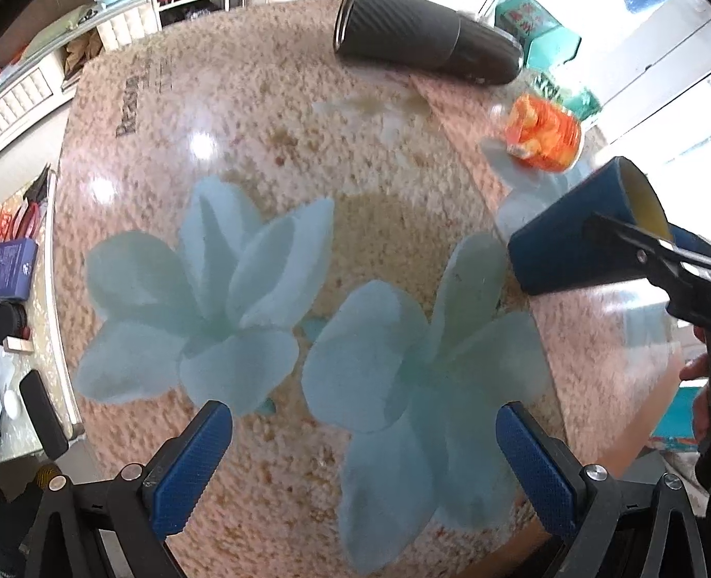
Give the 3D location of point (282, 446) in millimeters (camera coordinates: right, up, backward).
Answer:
(-42, -88, -161)

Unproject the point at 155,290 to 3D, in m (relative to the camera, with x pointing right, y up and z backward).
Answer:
(-0.121, 0.002, -0.165)

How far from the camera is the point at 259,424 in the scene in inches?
6.34

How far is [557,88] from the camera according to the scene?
0.823ft

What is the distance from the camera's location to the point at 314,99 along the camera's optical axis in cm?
22.0

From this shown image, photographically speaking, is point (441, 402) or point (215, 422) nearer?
point (215, 422)

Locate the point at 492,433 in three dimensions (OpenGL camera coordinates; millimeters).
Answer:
(94, -98, -187)

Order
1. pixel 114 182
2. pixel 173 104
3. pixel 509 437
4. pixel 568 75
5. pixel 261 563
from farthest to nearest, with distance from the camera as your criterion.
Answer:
pixel 568 75 → pixel 173 104 → pixel 114 182 → pixel 261 563 → pixel 509 437

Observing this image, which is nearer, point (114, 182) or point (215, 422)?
point (215, 422)

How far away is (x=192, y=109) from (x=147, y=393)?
20.8cm

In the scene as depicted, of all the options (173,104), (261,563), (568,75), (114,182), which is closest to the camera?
(261,563)

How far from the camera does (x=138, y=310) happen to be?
160 millimetres

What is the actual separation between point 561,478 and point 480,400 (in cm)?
13.9

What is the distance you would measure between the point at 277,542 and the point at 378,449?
0.09m

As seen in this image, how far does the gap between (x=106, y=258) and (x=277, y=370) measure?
13.9 centimetres

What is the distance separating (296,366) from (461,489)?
138 millimetres

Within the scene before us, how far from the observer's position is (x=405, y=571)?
15.1 cm

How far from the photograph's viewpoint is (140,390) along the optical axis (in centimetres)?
15.0

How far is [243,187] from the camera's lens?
0.19m

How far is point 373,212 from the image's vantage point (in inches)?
8.08

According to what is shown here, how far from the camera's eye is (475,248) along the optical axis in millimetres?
216

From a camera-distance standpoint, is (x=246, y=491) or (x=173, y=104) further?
(x=173, y=104)

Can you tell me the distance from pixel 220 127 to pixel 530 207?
0.850 ft
